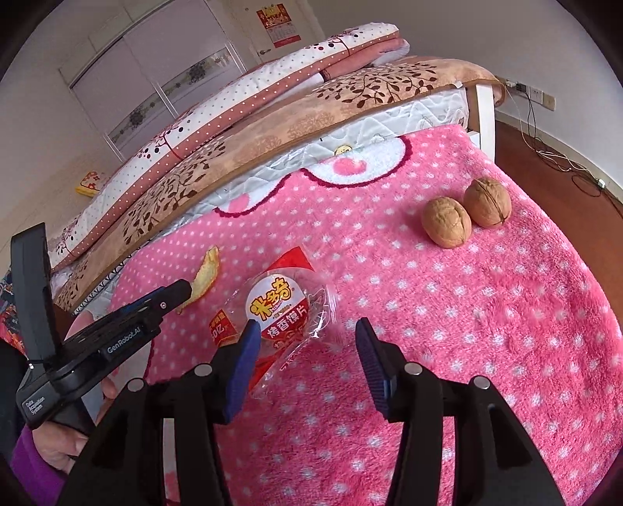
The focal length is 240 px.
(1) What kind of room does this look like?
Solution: A bedroom
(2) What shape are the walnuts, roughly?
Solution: Round
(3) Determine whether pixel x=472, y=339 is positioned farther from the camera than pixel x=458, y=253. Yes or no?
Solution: no
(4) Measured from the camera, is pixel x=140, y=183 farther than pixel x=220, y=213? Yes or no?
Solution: yes
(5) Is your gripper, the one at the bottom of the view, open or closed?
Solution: It is open
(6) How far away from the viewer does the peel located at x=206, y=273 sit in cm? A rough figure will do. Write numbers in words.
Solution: twenty-one centimetres
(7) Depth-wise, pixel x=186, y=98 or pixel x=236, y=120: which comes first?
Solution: pixel x=236, y=120
